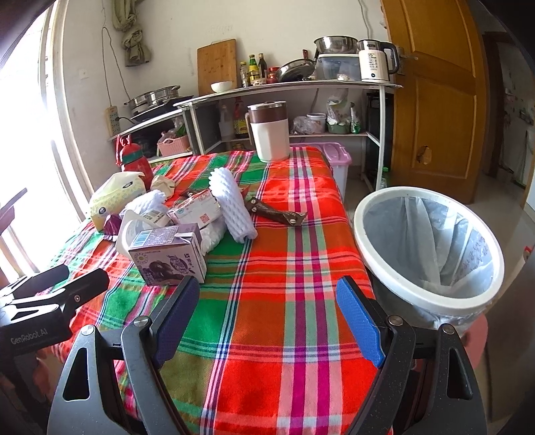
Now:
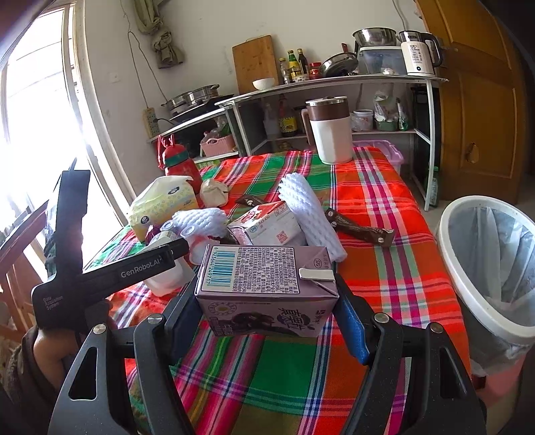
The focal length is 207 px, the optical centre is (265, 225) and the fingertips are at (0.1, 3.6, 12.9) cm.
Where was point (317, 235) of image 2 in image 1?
[231, 216]
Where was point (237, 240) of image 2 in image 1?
[173, 222]
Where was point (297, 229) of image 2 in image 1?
[218, 212]
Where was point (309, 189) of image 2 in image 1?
[232, 181]
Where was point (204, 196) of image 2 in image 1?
[152, 190]
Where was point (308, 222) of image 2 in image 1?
[226, 206]
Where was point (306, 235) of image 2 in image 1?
[224, 216]
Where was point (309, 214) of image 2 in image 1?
[227, 200]
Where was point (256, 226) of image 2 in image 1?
[183, 208]
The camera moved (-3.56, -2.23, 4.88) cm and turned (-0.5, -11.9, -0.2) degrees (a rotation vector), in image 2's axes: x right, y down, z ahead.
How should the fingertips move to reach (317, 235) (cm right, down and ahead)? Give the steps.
Same point in image 1: (231, 216)
Lens distortion: small
Without the rotation = (231, 216) rotated by (0.5, 11.9, 0.2) degrees = (274, 214)
Disparity in x = 274 - 317 = -43 px
Pixels from centre = 274 - 265 = 9 px
Depth = (focal length × move right - pixels from centre × move ahead) / disparity = (207 × (-3.56) - 9 × 4.88) / (-43) = (-736.92 - 43.92) / (-43) = -780.84 / (-43) = 18.2 cm
Right of the camera = (x - centre x) × depth / focal length = (317 - 265) × 18.2 / 207 = 4.6 cm
Down from the camera = (y - centre y) × depth / focal length = (235 - 225) × 18.2 / 207 = 0.9 cm
From the fingertips = (right, down, depth) - fingertips = (4.6, 0.9, 18.2) - (0.1, 3.6, 12.9) = (4.5, -2.7, 5.3) cm
If I closed now, would that point be between the fingertips? no
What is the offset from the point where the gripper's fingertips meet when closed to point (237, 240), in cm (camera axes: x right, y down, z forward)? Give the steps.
Same point in image 1: (173, 222)
Lens distortion: small
Without the rotation = (173, 222) rotated by (0.5, 11.9, 0.2) degrees = (221, 220)
Disparity in y = 220 - 240 = -20 px
Pixels from centre = 220 - 225 = -5 px
Depth = (focal length × move down - pixels from centre × move ahead) / disparity = (207 × (-2.23) - (-5) × 4.88) / (-20) = (-461.61 - (-24.4)) / (-20) = -437.21 / (-20) = 21.9 cm
Right of the camera = (x - centre x) × depth / focal length = (237 - 265) × 21.9 / 207 = -3.0 cm
Down from the camera = (y - centre y) × depth / focal length = (240 - 225) × 21.9 / 207 = 1.6 cm
From the fingertips = (right, down, depth) - fingertips = (-3.0, 1.6, 21.9) - (0.1, 3.6, 12.9) = (-3.1, -2.0, 9.0) cm
If I closed now, would that point be between the fingertips? no
